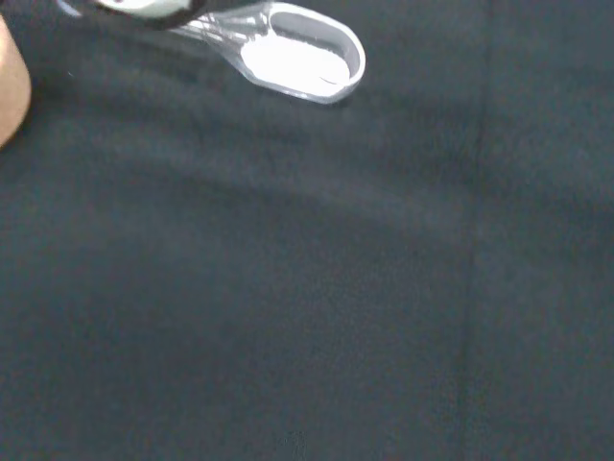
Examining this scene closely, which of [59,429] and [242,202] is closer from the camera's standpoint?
[59,429]

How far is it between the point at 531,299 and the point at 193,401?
5.32 inches

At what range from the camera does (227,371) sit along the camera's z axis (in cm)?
20.8

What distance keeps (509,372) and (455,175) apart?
8.5 centimetres

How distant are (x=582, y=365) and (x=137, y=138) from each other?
19.7cm

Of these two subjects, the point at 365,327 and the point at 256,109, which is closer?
the point at 365,327

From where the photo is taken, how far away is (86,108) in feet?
0.81

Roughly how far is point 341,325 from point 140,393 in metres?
0.07

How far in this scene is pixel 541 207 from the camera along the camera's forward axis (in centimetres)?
25.3

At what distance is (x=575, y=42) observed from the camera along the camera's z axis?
0.30m

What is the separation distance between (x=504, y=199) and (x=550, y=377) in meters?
0.08

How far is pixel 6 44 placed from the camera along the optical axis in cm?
22.5

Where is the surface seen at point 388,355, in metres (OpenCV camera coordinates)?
(0.029, 0.046, 0.217)

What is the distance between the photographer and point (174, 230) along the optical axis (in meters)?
0.23

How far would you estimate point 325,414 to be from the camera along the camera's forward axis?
8.11 inches

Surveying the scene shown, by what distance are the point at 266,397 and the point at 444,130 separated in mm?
141

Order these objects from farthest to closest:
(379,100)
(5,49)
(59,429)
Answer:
(379,100) > (5,49) > (59,429)

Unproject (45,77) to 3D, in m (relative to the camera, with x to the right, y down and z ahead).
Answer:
(-0.112, -0.066, 0.252)

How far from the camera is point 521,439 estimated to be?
0.690 ft

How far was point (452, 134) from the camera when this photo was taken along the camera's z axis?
10.39 inches

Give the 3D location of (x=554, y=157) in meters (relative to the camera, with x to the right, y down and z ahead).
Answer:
(0.110, -0.033, 0.265)

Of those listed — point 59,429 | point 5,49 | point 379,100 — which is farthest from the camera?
point 379,100

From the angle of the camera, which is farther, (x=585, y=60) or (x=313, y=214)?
(x=585, y=60)
